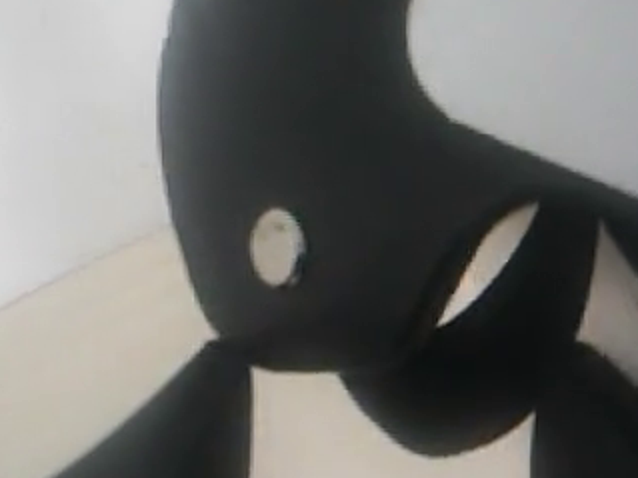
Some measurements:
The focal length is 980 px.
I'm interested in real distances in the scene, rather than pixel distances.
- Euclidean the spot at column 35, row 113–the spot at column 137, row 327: 13.4 cm
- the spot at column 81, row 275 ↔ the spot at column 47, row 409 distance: 10.3 cm
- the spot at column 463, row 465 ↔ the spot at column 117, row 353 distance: 21.3 cm
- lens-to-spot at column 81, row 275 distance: 62.7 cm
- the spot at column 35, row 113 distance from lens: 54.4 cm
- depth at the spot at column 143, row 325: 58.4 cm
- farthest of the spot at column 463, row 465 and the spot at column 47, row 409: The spot at column 47, row 409
